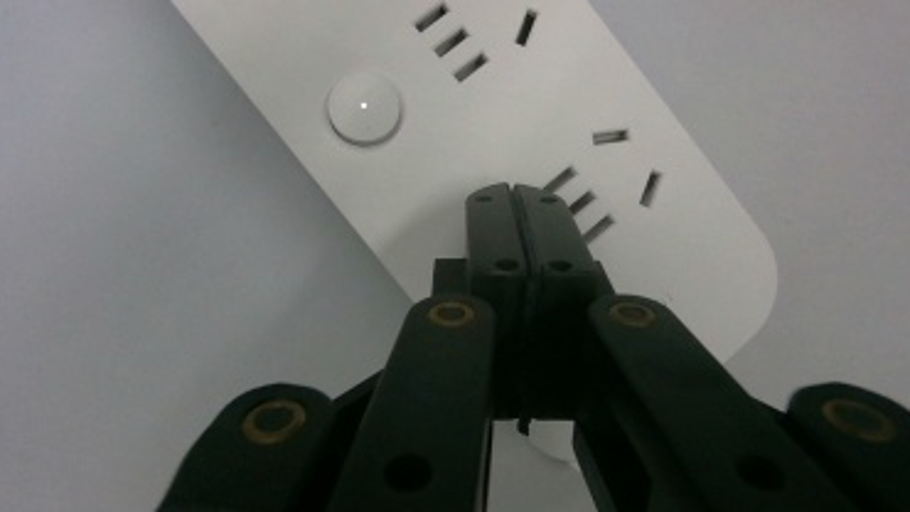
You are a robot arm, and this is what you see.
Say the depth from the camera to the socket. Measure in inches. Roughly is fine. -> 4 inches
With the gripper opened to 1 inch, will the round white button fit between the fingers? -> Yes
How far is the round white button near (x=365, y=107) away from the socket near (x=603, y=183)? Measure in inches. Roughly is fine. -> 2 inches
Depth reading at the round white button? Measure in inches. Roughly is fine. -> 4 inches
